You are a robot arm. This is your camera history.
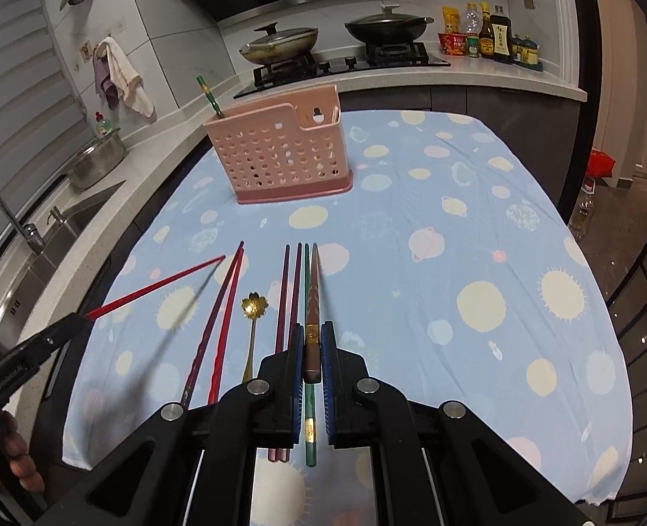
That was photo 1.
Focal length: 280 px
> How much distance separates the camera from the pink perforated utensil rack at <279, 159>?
Approximately 0.354 metres.
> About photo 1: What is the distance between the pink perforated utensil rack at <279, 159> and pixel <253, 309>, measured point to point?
Around 0.203 metres.
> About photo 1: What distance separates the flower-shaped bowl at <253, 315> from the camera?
That's 0.275 metres.
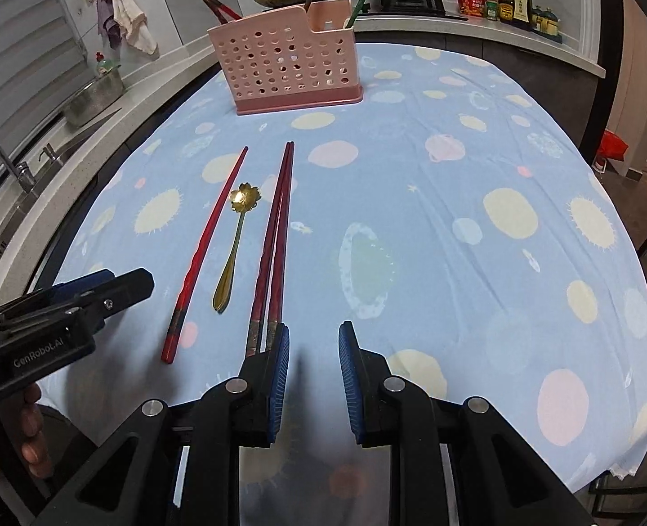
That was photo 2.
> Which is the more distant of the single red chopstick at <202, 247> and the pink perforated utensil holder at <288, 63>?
the pink perforated utensil holder
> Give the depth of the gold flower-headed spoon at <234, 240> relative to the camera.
0.211 metres from the camera.
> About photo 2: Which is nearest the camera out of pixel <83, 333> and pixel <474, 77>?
Closer: pixel <83, 333>
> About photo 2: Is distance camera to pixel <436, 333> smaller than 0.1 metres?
no
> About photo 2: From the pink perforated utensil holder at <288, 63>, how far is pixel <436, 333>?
I'd say 0.335 metres.
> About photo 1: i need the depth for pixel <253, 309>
Close to 0.274 metres.
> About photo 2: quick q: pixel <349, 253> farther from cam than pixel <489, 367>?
yes
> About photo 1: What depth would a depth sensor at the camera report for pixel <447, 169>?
Estimated at 0.380 metres.
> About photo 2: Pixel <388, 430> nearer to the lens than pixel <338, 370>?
yes
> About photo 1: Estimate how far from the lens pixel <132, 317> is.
Around 0.309 metres.
